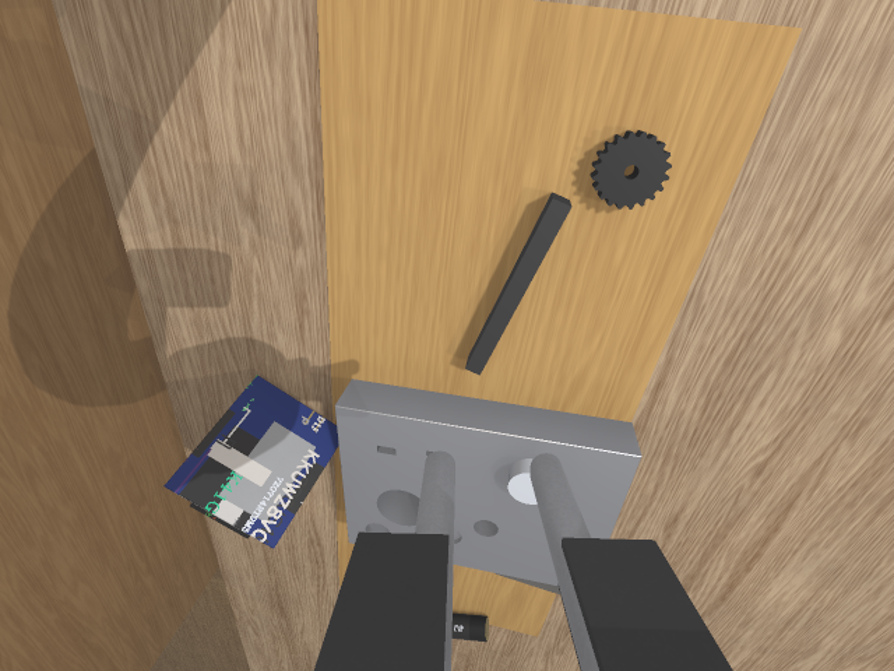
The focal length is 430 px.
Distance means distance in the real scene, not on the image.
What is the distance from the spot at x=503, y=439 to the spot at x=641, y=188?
158 mm.
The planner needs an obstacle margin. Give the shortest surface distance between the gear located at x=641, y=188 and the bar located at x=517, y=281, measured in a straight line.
12 mm.
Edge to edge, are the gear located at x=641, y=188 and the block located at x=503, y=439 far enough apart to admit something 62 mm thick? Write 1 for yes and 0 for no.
1
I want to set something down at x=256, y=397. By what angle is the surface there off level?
64 deg.
